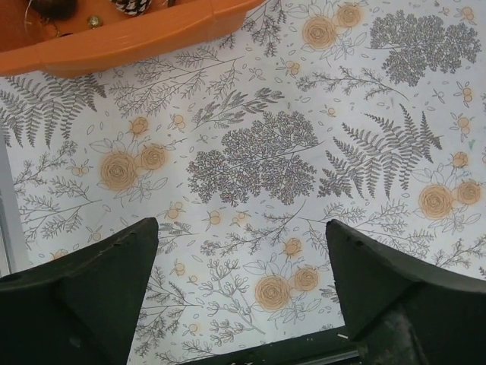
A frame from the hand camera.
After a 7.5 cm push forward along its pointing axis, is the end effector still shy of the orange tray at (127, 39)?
yep
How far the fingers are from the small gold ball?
30.8 cm
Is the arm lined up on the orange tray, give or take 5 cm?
nope
